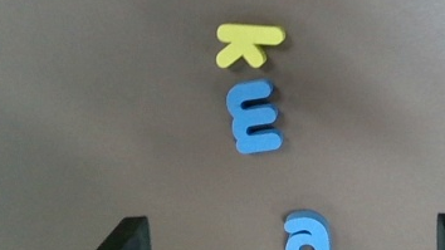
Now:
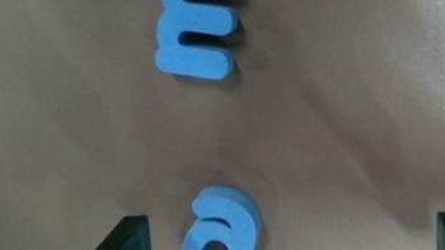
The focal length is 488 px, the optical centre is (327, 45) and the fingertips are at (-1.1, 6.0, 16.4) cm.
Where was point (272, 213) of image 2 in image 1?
[334, 218]
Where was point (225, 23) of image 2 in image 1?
[271, 114]
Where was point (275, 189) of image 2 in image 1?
[331, 202]
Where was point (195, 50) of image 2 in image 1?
[258, 136]
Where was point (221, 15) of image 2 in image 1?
[267, 110]
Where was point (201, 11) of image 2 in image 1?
[255, 112]
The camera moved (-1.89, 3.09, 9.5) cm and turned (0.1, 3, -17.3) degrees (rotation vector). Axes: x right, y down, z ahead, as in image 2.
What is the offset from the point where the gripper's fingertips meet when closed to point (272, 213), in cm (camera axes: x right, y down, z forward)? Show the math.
Same point in image 1: (334, 218)
Lens distortion: small
Corrected for the turn = (334, 218) rotated by (-0.1, -3, 17.3) degrees = (257, 210)
Disparity in x = 257 - 272 = -15 px
Pixels from centre = 257 - 327 = -70 px
Depth = (focal length * move right - pixels from centre * move ahead) / disparity = (488 * (-1.89) - (-70) * 9.5) / (-15) = (-922.32 - (-665)) / (-15) = -257.32 / (-15) = 17.2 cm
Right of the camera = (x - centre x) * depth / focal length = (272 - 327) * 17.2 / 488 = -1.9 cm
Down from the camera = (y - centre y) * depth / focal length = (213 - 45) * 17.2 / 488 = 5.9 cm
From the fingertips = (right, down, depth) - fingertips = (-1.9, 5.9, 17.2) - (-1.1, 6.0, 16.4) = (-0.8, -0.1, 0.8) cm
Between the fingers? maybe
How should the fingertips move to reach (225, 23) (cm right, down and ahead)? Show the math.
Same point in image 1: (271, 114)
Lens distortion: small
Corrected for the turn = (271, 114) rotated by (-0.1, -3, 17.3) degrees = (227, 92)
Disparity in y = 92 - 23 = 69 px
Pixels from centre = 92 - 45 = 47 px
Depth = (focal length * move down - pixels from centre * move ahead) / disparity = (488 * 3.09 - 47 * 9.5) / 69 = (1507.92 - 446.5) / 69 = 1061.42 / 69 = 15.4 cm
Right of the camera = (x - centre x) * depth / focal length = (225 - 327) * 15.4 / 488 = -3.2 cm
Down from the camera = (y - centre y) * depth / focal length = (23 - 45) * 15.4 / 488 = -0.7 cm
From the fingertips = (right, down, depth) - fingertips = (-3.2, -0.7, 15.4) - (-1.1, 6.0, 16.4) = (-2.1, -6.7, -1.0) cm
Between the fingers? no
